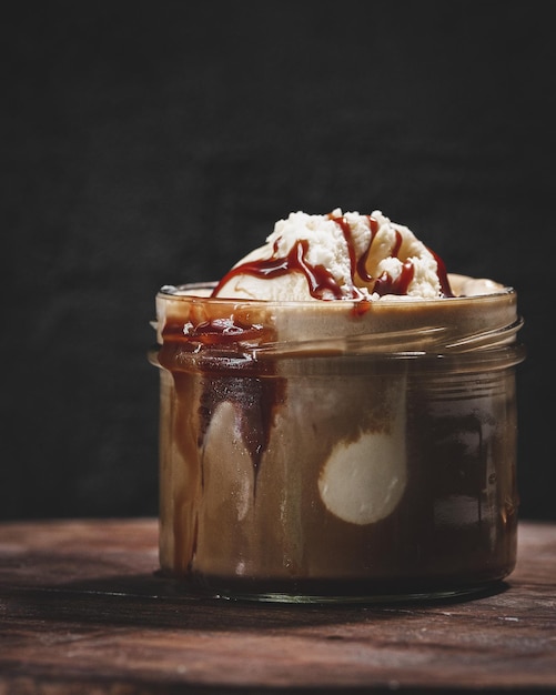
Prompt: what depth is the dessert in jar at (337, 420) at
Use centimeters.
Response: 43.7

